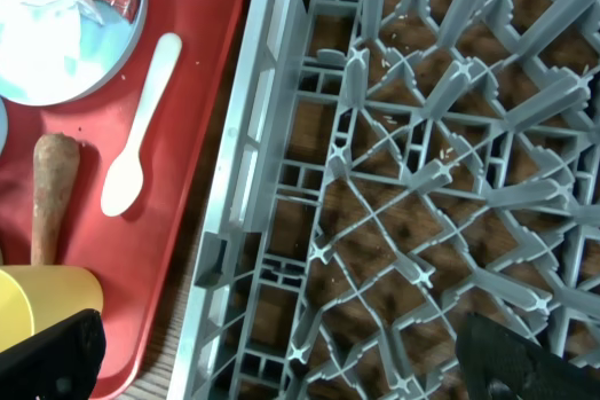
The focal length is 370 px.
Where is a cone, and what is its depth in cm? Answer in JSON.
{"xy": [56, 200], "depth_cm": 30.4}
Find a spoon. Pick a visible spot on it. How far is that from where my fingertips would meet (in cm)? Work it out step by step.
Where the fingertips would meet: pixel (279, 329), depth: about 9.5 cm
Spoon: pixel (141, 125), depth: about 30.8 cm
Forward = object depth - fingertip depth = 30.8 - 9.5 = 21.3 cm
Right of the fingertips: about -11.5 cm
Down from the fingertips: about -9.1 cm
Total distance = sqrt(forward^2 + right^2 + down^2) = sqrt(21.3^2 + (-11.5)^2 + (-9.1)^2) = 25.9 cm
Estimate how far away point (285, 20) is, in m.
0.23
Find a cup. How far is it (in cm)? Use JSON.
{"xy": [10, 314], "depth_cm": 27.2}
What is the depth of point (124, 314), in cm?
30.4
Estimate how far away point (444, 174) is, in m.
0.18
